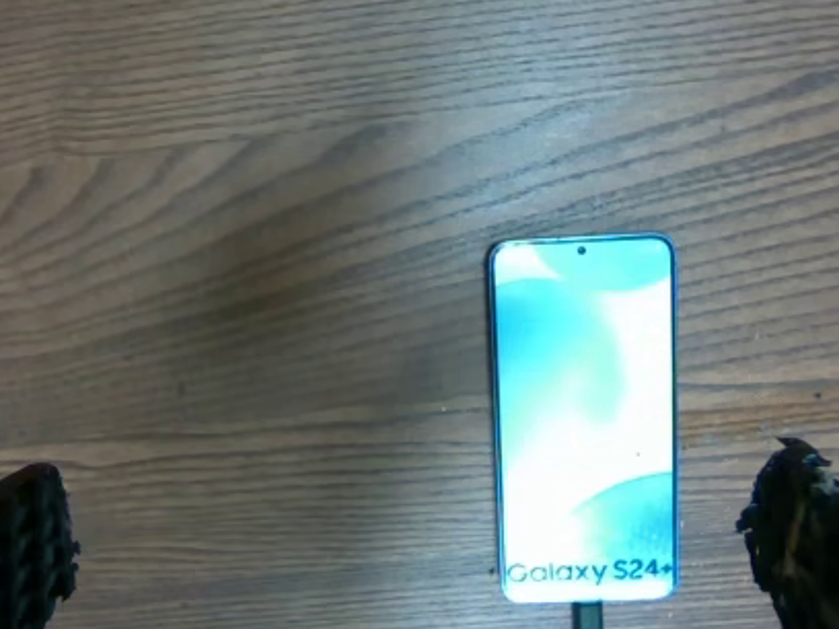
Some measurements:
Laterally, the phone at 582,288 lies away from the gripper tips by 7.7 cm right.
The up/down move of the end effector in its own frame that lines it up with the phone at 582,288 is 5.6 cm down.
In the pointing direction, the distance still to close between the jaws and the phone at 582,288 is 17.0 cm.
